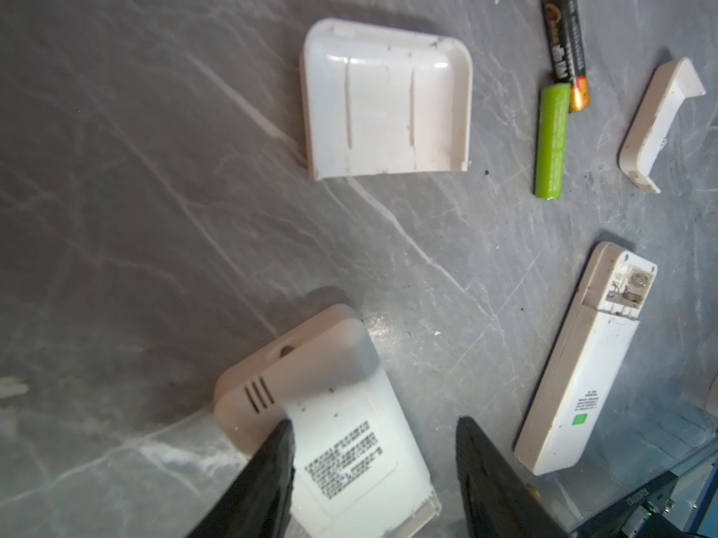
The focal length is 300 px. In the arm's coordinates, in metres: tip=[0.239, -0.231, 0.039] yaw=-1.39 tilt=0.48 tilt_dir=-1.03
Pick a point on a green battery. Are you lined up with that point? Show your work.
Green battery: pixel (556, 94)
Going straight down, the gripper lands at: (357, 409)
Error right in the picture ≈ 0.094 m
Error up in the picture ≈ 0.102 m
Picture right, in the arm's axes = (cos(yaw), sin(yaw)) = (cos(-1.39), sin(-1.39)) = (0.180, -0.984)
Picture up, in the arm's axes = (-sin(yaw), cos(yaw)) = (0.984, 0.180)
Move = error right × picture right + error up × picture up = 0.094 × (0.180, -0.984) + 0.102 × (0.984, 0.180) = (0.117, -0.074) m
Target = tip + move = (0.239, -0.231) + (0.117, -0.074) = (0.356, -0.305) m
Distance to move = √(0.117² + (-0.074)²) = 0.138 m
Lined up (within 0.02 m)? 0.138 ≥ 0.02, so no
